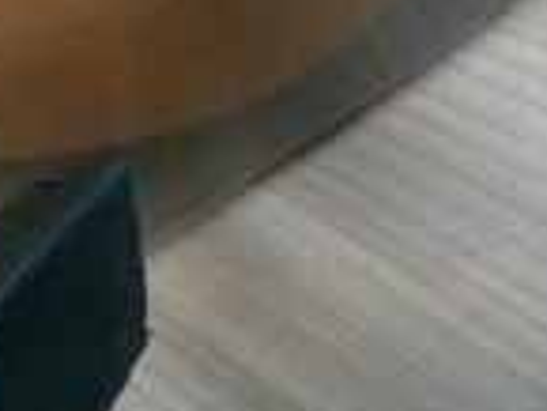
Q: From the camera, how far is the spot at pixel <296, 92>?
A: 144 mm, roughly.
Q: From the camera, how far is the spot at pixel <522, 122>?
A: 147 mm, roughly.
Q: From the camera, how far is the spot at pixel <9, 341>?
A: 69 mm, roughly.
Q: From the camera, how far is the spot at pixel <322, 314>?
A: 136 mm, roughly.
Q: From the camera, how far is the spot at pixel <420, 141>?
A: 149 mm, roughly.
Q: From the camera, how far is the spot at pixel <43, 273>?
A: 74 mm, roughly.
